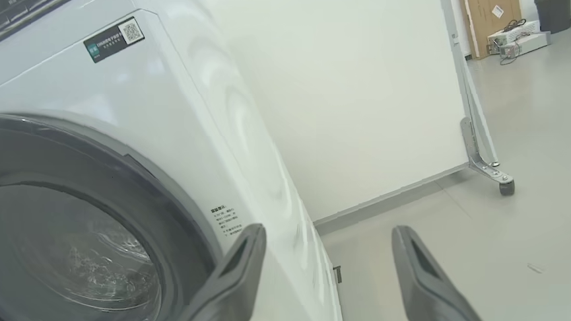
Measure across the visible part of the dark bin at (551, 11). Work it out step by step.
Physical size ≈ 24.3 cm
Edge pixels: (538, 15), (570, 8)
Size in pixels = √((570 − 538)² + (15 − 8)²) = 33 px
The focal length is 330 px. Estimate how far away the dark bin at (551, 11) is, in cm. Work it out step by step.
Depth = focal length × physical size / size in pixels = 330 × 24.3 / 33 = 243.0 cm
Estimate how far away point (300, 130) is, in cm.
101.1
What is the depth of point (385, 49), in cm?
93.4
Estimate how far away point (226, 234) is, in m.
0.433
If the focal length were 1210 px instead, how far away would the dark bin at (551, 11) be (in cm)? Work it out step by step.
Depth = focal length × physical size / size in pixels = 1210 × 24.3 / 33 = 891.0 cm
